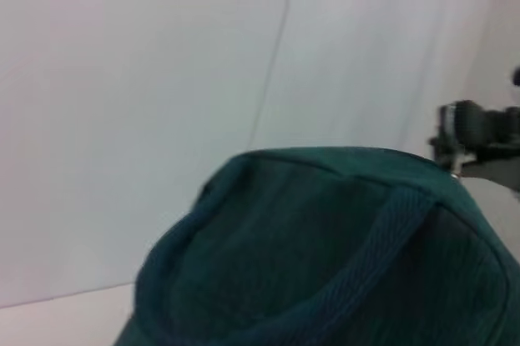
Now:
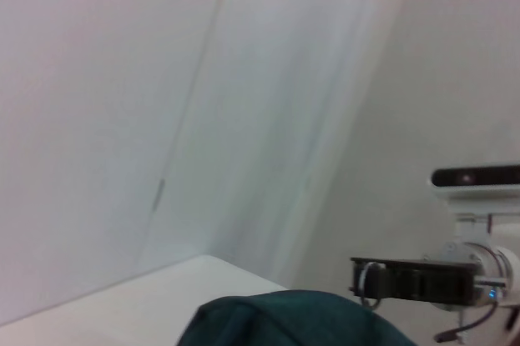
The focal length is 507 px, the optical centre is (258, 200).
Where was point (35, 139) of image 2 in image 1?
[131, 100]
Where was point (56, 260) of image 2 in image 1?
[154, 227]
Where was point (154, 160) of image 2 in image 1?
[243, 139]
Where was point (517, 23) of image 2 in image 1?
out of view
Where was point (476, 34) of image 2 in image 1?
out of view
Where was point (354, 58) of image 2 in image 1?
[446, 60]
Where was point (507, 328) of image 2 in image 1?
out of view
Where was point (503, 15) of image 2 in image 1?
out of view
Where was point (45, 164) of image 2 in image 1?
[141, 126]
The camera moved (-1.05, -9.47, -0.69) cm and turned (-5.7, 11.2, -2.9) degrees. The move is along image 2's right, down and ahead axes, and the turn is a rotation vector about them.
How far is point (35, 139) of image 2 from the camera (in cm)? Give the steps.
In image 1: (131, 100)
Lens distortion: small
Corrected for the turn = (131, 100) rotated by (5.7, -11.2, 2.9) degrees = (21, 27)
Parallax in y = 27 - 139 = -112 px
Pixels from centre = 27 - 200 = -173 px
Depth = (focal length × move down - pixels from centre × move ahead) / parallax = (507 × (-9.47) - (-173) × (-0.69)) / (-112) = (-4801.29 - 119.37) / (-112) = -4920.66 / (-112) = 43.9 cm
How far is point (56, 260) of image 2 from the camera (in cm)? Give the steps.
In image 1: (154, 227)
Lens distortion: small
Corrected for the turn = (154, 227) rotated by (5.7, -11.2, 2.9) degrees = (45, 168)
Parallax in y = 168 - 260 = -92 px
Pixels from centre = 168 - 200 = -32 px
Depth = (focal length × move down - pixels from centre × move ahead) / parallax = (507 × (-9.47) - (-32) × (-0.69)) / (-92) = (-4801.29 - 22.08) / (-92) = -4823.37 / (-92) = 52.4 cm
